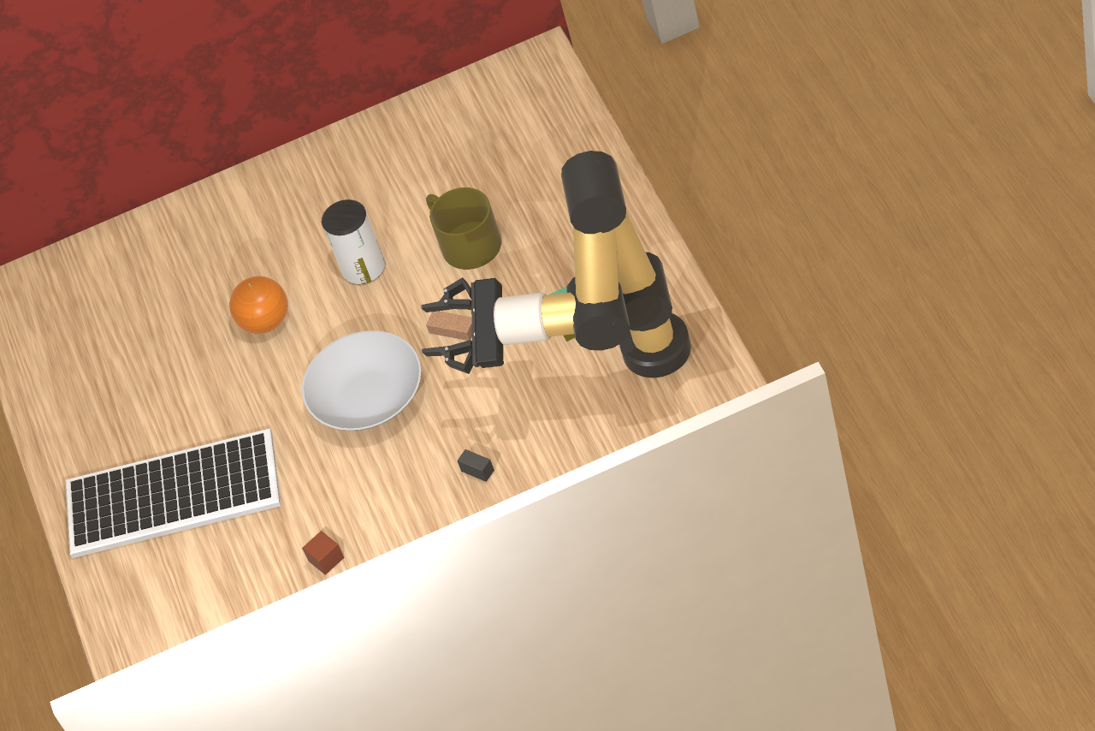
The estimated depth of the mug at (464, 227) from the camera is 4.09 meters.
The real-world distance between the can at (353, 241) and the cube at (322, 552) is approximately 0.49 meters.
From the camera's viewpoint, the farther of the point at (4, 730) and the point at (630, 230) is the point at (4, 730).
